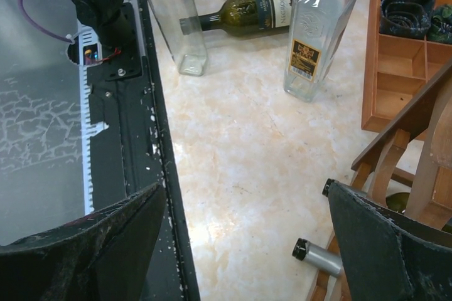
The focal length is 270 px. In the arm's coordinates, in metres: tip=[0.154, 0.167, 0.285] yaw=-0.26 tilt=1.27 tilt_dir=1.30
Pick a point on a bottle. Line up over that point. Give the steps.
Bottle: at (319, 15)
Spot straight below the gripper: (248, 239)
Offset right in the picture ~ 0.087 m
Offset up in the picture ~ 0.241 m
Picture right, in the arm's axes = (cos(yaw), sin(yaw)) = (cos(-0.26), sin(-0.26)) = (0.966, -0.257)
Picture up, in the arm's axes = (-sin(yaw), cos(yaw)) = (0.257, 0.966)
Move = offset right * picture right + offset up * picture up = 0.087 * (0.966, -0.257) + 0.241 * (0.257, 0.966) = (0.146, 0.210) m
Target = tip + move = (0.154, 0.167) + (0.146, 0.210) = (0.300, 0.377) m
Length of the move = sqrt(0.146**2 + 0.210**2) = 0.256 m
Lined up already (within 0.02 m)? 0.256 >= 0.02, so no
